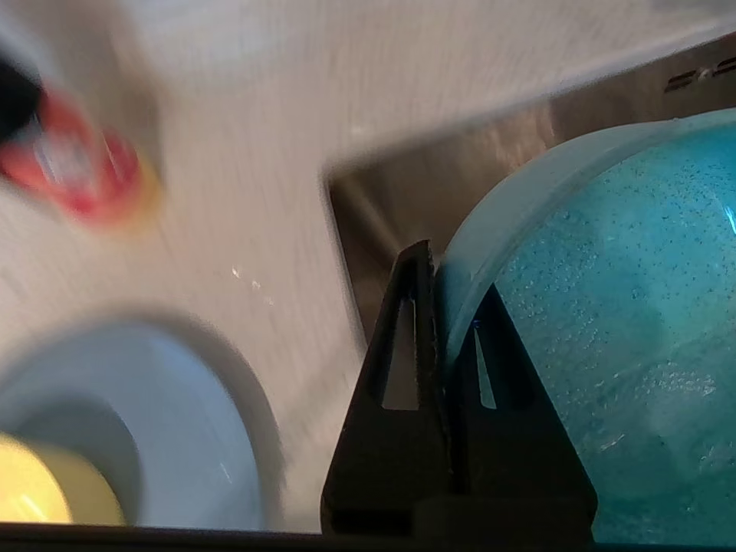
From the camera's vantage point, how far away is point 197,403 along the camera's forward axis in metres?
0.268

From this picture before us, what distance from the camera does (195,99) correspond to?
1.134 feet

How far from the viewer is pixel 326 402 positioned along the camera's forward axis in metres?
0.268

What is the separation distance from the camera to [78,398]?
0.941 feet

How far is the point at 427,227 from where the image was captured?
0.292 meters

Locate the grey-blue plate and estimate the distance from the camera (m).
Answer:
[146,428], 0.273 m

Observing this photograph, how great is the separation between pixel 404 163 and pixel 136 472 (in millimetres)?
232

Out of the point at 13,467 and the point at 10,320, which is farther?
the point at 10,320

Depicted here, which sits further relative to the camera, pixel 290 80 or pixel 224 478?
pixel 290 80

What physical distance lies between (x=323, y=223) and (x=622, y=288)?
0.190 m

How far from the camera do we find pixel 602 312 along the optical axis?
0.465ft

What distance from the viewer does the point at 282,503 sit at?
0.848ft

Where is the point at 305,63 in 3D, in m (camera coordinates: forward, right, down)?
(0.334, -0.041, -0.141)

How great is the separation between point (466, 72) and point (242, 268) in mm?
182

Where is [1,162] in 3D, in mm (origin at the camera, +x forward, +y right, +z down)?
(248, -178, -55)

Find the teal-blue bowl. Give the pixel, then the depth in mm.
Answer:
(668,322), 141 mm

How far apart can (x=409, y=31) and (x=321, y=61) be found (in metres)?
0.061

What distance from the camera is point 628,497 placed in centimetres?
13.2
